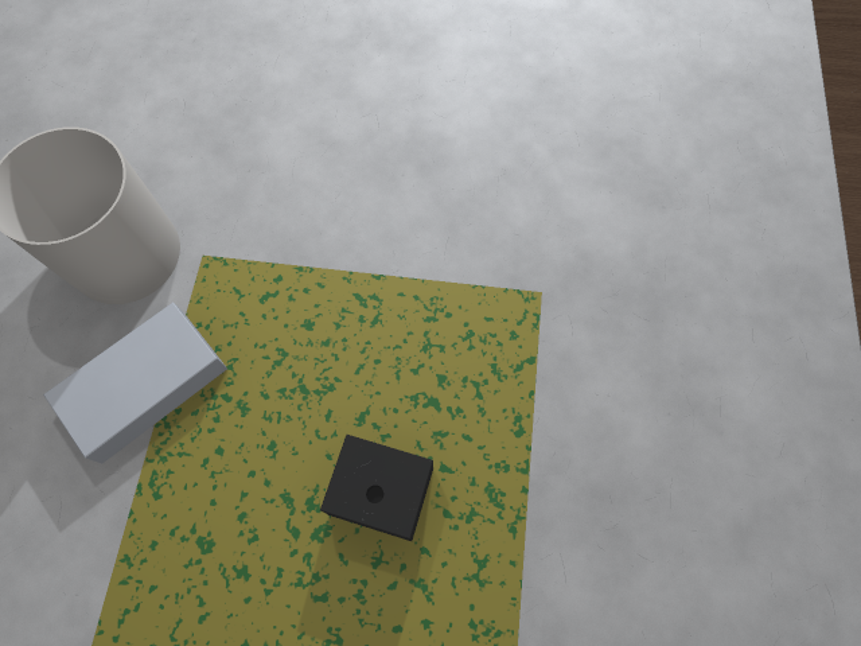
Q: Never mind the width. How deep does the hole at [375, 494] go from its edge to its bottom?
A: 10 mm
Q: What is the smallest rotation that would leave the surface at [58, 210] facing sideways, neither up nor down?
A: 1°
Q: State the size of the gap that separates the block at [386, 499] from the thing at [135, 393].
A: 122 mm
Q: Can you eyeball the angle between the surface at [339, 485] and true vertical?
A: 90°
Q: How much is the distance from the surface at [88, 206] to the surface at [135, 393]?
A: 185 mm
